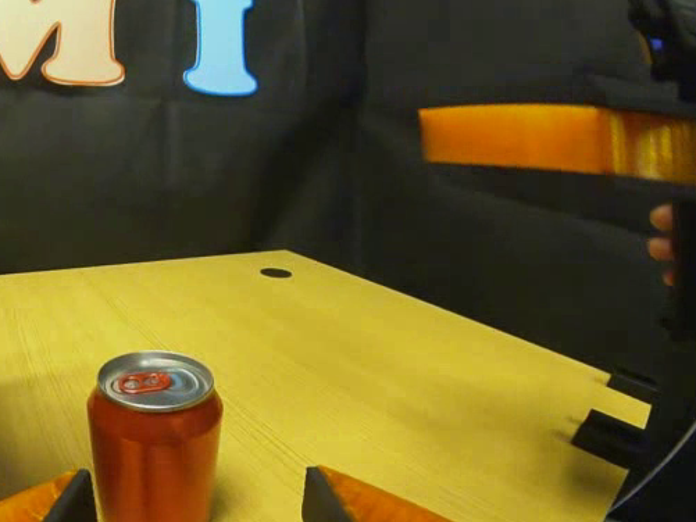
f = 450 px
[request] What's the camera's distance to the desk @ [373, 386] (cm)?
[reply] 42.2cm
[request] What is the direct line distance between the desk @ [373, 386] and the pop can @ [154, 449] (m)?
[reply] 0.304m
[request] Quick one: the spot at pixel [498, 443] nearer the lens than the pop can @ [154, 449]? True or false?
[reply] false
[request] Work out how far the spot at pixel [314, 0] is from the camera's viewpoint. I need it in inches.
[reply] 33.4in
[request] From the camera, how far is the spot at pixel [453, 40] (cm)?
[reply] 87.2cm
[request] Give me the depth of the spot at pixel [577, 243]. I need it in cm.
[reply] 85.7cm
